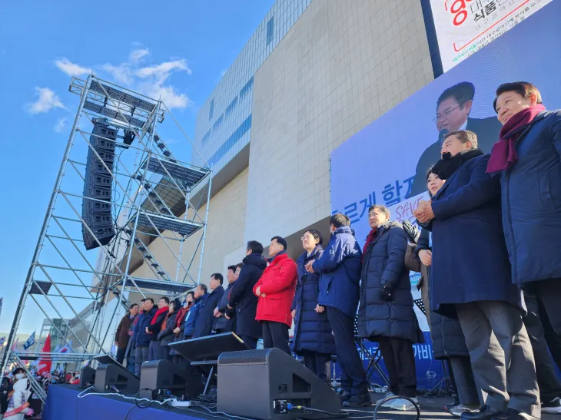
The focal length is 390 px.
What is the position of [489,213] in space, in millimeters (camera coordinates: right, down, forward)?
(934, 14, 1762)

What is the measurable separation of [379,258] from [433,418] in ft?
3.69

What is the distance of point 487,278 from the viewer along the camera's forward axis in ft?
5.28

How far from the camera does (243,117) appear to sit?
1762 centimetres

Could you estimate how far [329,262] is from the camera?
2.89 meters

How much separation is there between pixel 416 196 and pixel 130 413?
4.08m

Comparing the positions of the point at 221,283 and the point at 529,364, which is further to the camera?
the point at 221,283

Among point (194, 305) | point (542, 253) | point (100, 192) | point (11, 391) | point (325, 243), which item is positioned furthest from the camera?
point (325, 243)

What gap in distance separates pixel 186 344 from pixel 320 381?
1565 mm

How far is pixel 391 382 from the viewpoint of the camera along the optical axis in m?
2.56

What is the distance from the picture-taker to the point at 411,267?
2594mm

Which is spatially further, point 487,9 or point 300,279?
point 487,9

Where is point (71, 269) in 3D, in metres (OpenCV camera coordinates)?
(-4.02, 1.15, 7.58)

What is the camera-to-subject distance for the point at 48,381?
12.2m

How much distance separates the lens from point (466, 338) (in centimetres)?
172

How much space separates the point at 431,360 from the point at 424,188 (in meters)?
2.08

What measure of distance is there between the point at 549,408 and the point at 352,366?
3.61 feet

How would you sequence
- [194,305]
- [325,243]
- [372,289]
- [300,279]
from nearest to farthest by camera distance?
[372,289] → [300,279] → [194,305] → [325,243]

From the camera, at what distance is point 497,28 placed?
5262 mm

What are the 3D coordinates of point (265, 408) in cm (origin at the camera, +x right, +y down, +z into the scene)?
(-7, 90, 178)

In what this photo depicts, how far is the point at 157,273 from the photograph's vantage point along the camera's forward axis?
10.2 metres

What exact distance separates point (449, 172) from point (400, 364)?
1.28 m

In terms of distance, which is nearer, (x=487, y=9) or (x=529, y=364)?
(x=529, y=364)
